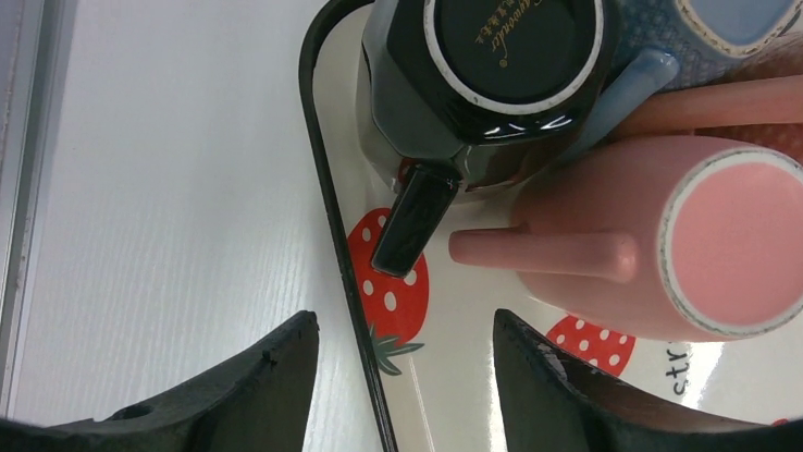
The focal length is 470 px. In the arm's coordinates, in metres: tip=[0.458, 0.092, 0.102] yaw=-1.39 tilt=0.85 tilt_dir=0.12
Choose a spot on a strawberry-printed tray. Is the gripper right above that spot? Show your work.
Strawberry-printed tray: pixel (766, 380)
Going straight down, the gripper lands at: (394, 295)
Offset right in the image ≈ 0.204 m
Offset up in the image ≈ -0.051 m
Image right, in the arm's axes = (cos(yaw), sin(yaw)) = (cos(-1.39), sin(-1.39)) = (0.180, -0.984)
Image up, in the arm's axes = (-sin(yaw), cos(yaw)) = (0.984, 0.180)
Move = offset right × image right + offset up × image up = 0.204 × (0.180, -0.984) + (-0.051) × (0.984, 0.180) = (-0.013, -0.210) m
Goal = tip + move = (0.458, 0.092) + (-0.013, -0.210) = (0.445, -0.118) m
Distance to move = √((-0.013)² + (-0.210)²) = 0.210 m
Lined up (within 0.02 m)? 0.210 ≥ 0.02, so no
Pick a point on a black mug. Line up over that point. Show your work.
Black mug: pixel (484, 71)
Going straight down, the gripper lands at: (394, 295)
Offset right in the image ≈ 0.018 m
Offset up in the image ≈ 0.067 m
Image right, in the arm's axes = (cos(yaw), sin(yaw)) = (cos(-1.39), sin(-1.39)) = (0.180, -0.984)
Image up, in the arm's axes = (-sin(yaw), cos(yaw)) = (0.984, 0.180)
Move = offset right × image right + offset up × image up = 0.018 × (0.180, -0.984) + 0.067 × (0.984, 0.180) = (0.069, -0.006) m
Goal = tip + move = (0.458, 0.092) + (0.069, -0.006) = (0.527, 0.086) m
Distance to move = √(0.069² + (-0.006)²) = 0.069 m
Lined up to begin with (within 0.02 m)? 0.069 ≥ 0.02, so no
